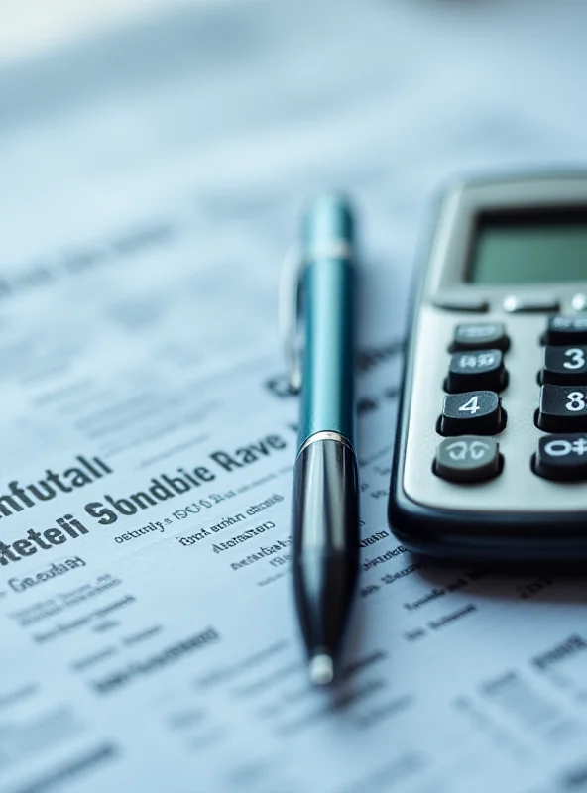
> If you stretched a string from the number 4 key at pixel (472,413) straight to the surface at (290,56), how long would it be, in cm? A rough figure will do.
Roughly 23 centimeters.
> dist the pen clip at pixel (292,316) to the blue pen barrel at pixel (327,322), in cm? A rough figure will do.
Roughly 2 centimeters.
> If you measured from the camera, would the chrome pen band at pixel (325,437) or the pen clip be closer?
The chrome pen band.
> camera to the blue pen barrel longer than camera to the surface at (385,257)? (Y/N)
N.
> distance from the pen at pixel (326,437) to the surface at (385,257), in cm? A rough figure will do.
Roughly 11 centimeters.
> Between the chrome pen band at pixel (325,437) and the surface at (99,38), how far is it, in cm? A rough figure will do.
Roughly 24 centimeters.
